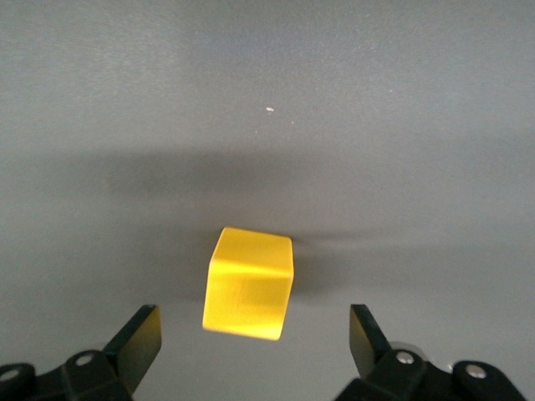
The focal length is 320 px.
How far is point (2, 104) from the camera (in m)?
0.208
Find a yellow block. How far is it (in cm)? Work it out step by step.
Location: (252, 263)
Edges: (241, 334), (257, 232)
Size in the image = √((257 − 241)² + (334 − 232)²) = 103 px
Real size ≈ 6.6 cm
Distance = focal length × real size ÷ size in the image = 320 × 6.6 ÷ 103 = 20.5 cm
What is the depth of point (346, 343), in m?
0.261
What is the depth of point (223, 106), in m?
0.207
